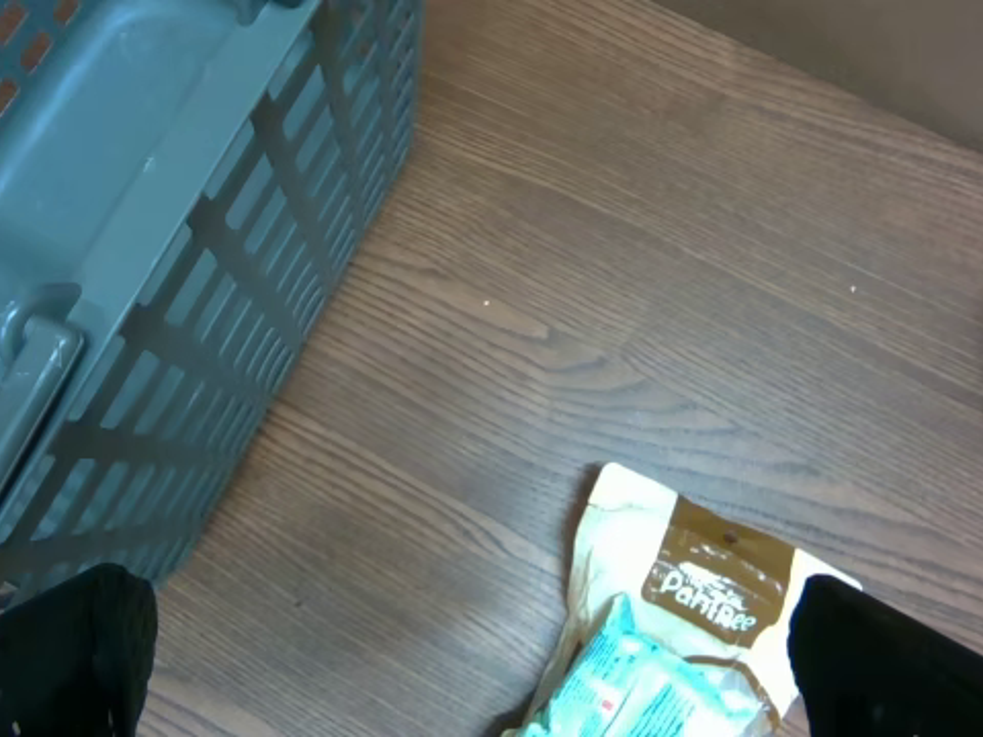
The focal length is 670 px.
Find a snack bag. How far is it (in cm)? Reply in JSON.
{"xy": [689, 582], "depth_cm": 35.1}
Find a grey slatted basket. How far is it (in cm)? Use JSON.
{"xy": [105, 164], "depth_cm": 42.0}
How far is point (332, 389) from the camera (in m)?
0.41
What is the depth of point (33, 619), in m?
0.07
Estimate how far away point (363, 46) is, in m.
0.24
